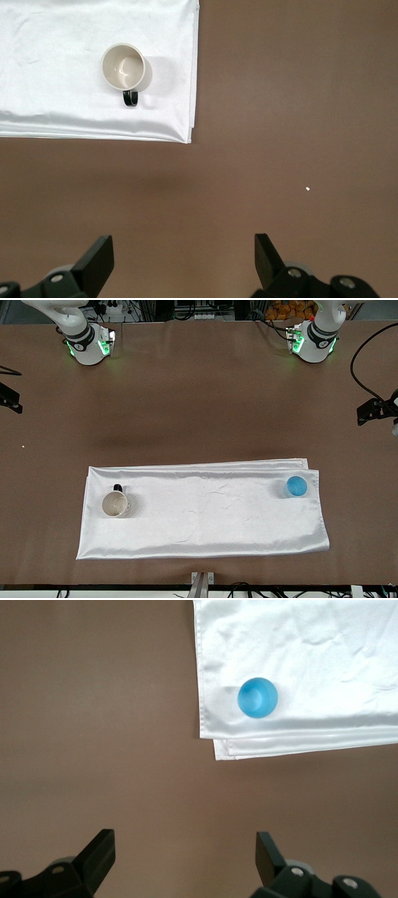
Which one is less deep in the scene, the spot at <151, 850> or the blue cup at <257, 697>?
The blue cup at <257, 697> is in front.
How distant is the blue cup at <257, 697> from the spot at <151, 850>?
I'd say 44.0 cm.
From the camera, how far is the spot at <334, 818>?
Approximately 57.3 cm.
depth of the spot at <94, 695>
53.6 cm or so.
